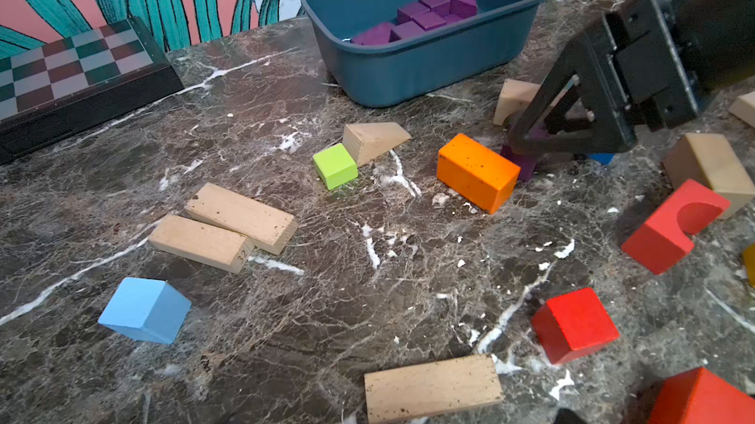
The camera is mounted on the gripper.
1. Roughly how long would you say the plain wooden bar is in cm? Round it.
8
2. ok so the plain wooden bar and the purple cube, which one is further away from the camera in this shot
purple cube
3. The orange block — depth in cm? Round it.
24
